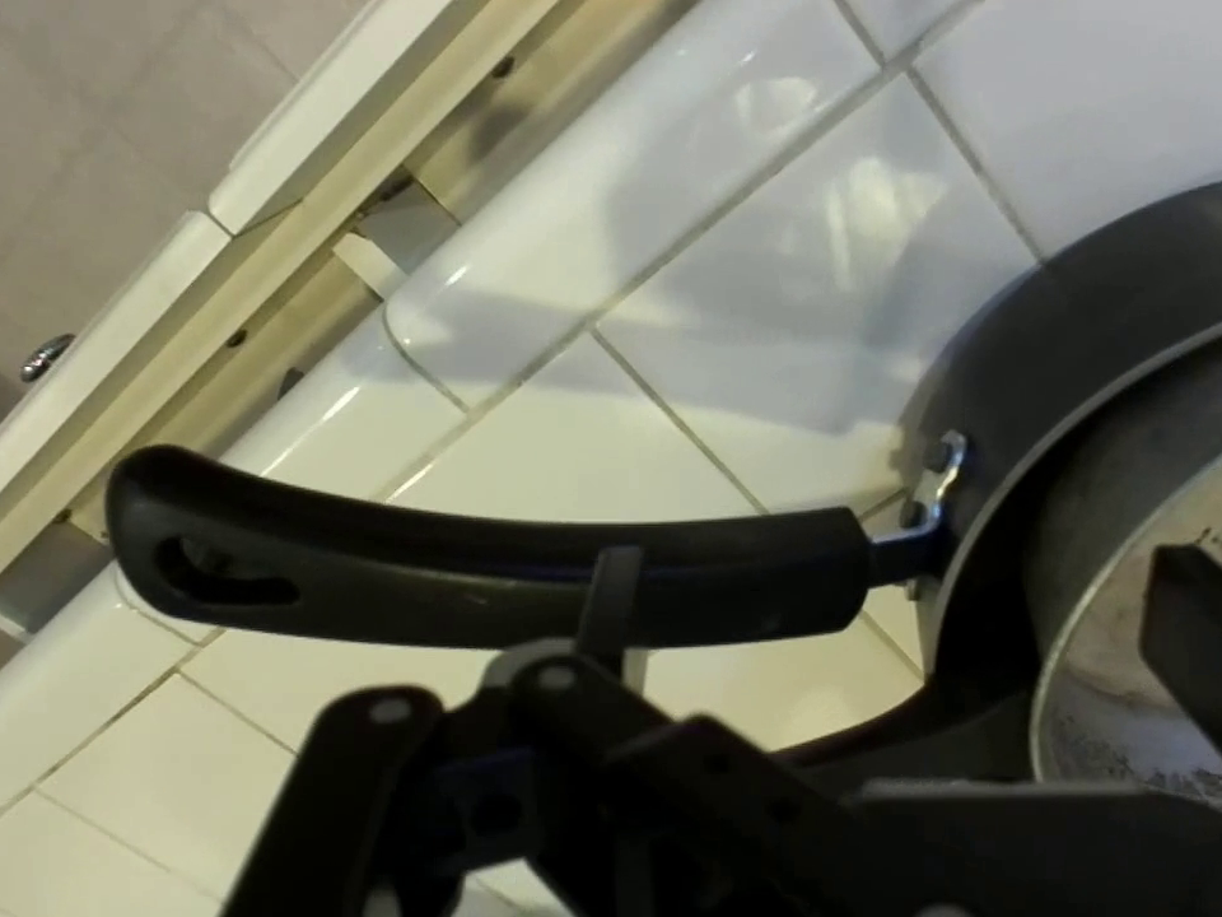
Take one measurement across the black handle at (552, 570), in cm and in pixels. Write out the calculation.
True size ≈ 15.4 cm
Edge pixels: (109, 529), (863, 599)
Size in pixels = √((863 − 109)² + (599 − 529)²) = 757 px
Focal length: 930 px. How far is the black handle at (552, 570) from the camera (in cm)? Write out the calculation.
Depth = focal length × true size / size in pixels = 930 × 15.4 / 757 = 18.9 cm
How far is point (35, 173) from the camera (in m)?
1.265
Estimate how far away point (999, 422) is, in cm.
22.4
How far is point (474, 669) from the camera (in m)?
0.353
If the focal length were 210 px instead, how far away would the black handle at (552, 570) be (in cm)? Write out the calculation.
Depth = focal length × true size / size in pixels = 210 × 15.4 / 757 = 4.3 cm
